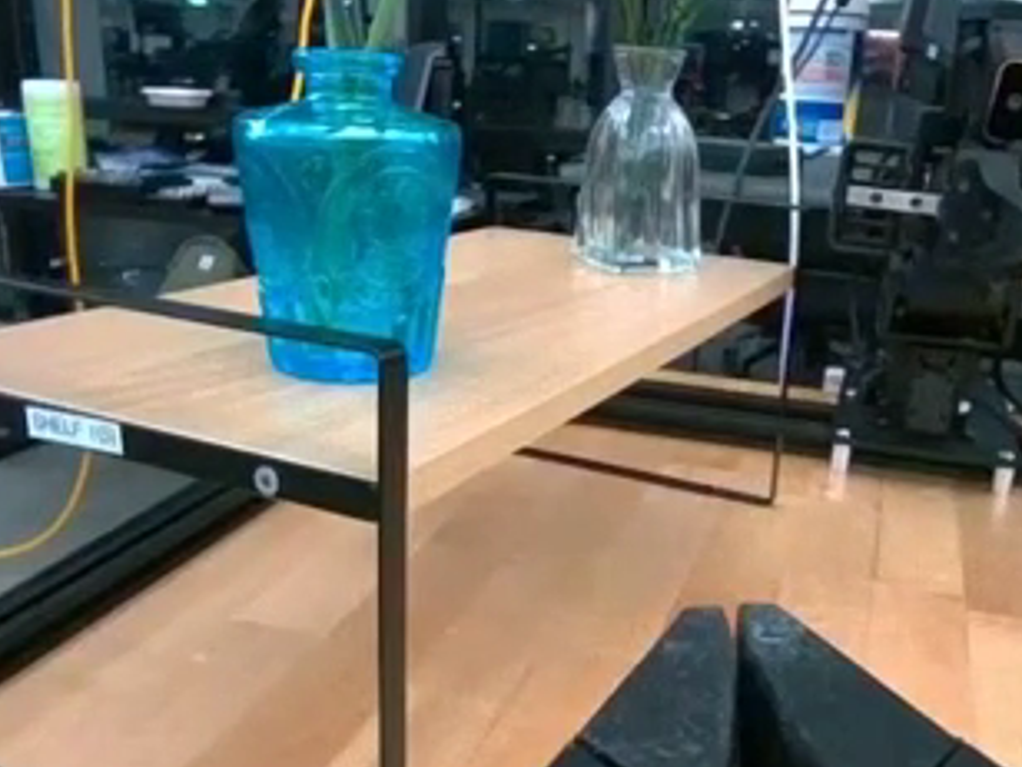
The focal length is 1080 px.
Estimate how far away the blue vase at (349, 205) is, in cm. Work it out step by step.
Physical size ≈ 6.2 cm
Endpoints: (244, 192), (448, 219)
Size in pixels = √((448 − 244)² + (219 − 192)²) = 206 px
Depth = focal length × physical size / size in pixels = 1080 × 6.2 / 206 = 32.5 cm
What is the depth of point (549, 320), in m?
0.45
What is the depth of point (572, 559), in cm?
58.2
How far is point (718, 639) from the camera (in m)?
0.10
